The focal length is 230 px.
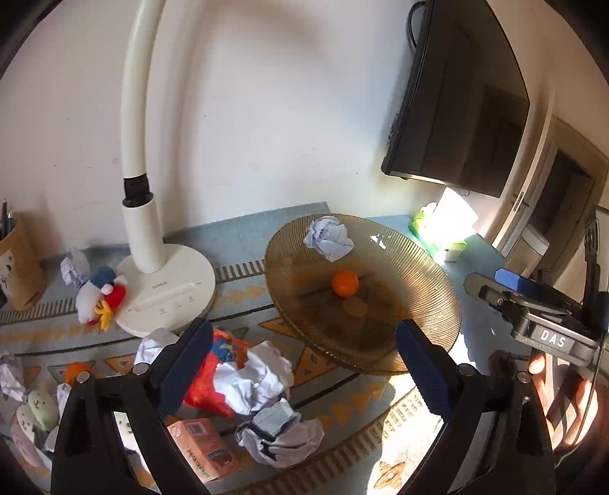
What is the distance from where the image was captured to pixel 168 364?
0.067 m

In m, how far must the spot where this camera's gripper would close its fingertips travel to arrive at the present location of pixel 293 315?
0.165

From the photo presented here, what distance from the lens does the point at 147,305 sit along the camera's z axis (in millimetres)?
231

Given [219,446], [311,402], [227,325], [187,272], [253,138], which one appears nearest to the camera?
[219,446]

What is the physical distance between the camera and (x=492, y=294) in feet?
0.407

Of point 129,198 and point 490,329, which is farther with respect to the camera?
point 490,329

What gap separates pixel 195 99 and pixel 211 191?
0.146 meters

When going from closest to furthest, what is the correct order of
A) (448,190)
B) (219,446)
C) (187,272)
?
(219,446) → (187,272) → (448,190)

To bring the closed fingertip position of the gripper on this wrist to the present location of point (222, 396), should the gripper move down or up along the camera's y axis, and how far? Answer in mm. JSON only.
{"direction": "down", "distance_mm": 95}

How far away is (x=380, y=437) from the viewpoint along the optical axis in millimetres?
181

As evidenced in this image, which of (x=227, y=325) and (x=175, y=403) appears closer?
(x=175, y=403)

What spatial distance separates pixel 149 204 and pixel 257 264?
18.4cm

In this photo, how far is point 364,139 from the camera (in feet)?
1.321

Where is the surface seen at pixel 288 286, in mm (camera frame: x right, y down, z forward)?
(-17, 43, 308)

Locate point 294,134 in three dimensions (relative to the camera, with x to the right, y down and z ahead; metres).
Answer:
(-0.011, -0.190, 0.337)

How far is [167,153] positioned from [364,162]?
1.198 ft

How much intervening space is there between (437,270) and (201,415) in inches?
14.79

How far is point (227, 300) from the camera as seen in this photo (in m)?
0.288

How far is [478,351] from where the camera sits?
29.1 centimetres

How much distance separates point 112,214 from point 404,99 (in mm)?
476

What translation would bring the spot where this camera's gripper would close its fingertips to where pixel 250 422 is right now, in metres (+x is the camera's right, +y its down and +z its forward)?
(-0.041, 0.100, 0.017)

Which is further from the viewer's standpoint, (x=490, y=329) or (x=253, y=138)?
(x=490, y=329)

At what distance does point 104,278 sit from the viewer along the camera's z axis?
0.678ft

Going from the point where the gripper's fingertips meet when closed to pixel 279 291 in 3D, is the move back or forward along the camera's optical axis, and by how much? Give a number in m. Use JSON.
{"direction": "forward", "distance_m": 0.147}

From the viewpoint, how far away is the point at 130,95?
0.139 m

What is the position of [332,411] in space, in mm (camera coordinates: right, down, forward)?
(32, 164, 202)

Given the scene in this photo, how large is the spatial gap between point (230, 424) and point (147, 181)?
0.271 meters
